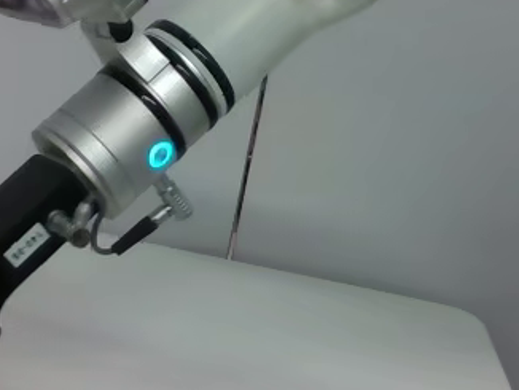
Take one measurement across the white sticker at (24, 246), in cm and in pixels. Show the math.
Actual size ≈ 2.3 cm
Endpoints: (9, 261), (45, 228)
Size in pixels = sqrt((45 - 9)^2 + (261 - 228)^2) = 49 px
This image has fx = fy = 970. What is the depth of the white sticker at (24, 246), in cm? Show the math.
Depth = focal length * actual size / size in pixels = 970 * 2.3 / 49 = 45.5 cm
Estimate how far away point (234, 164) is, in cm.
82.1
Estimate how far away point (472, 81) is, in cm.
78.7
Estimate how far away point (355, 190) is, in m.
0.816
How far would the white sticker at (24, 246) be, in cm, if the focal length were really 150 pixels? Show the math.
Depth = focal length * actual size / size in pixels = 150 * 2.3 / 49 = 7.0 cm
